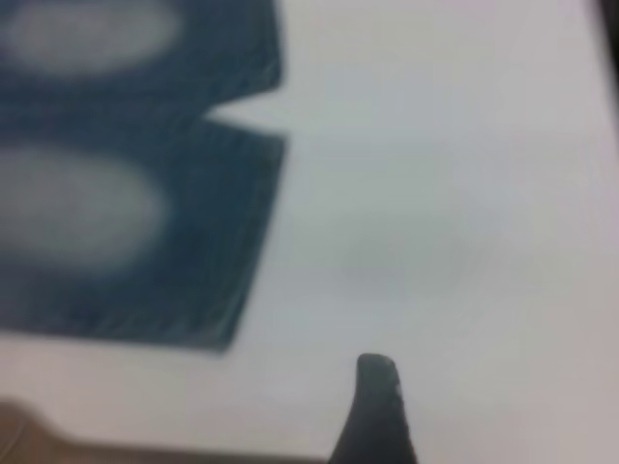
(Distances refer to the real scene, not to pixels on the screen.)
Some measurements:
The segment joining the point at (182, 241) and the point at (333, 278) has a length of 12.1 cm.
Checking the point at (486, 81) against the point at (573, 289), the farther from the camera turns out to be the point at (486, 81).
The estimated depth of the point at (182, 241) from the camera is 45.4 cm.
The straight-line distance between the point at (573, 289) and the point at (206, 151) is 29.8 cm.
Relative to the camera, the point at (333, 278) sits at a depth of 43.4 cm.
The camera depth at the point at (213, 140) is 49.0 cm.
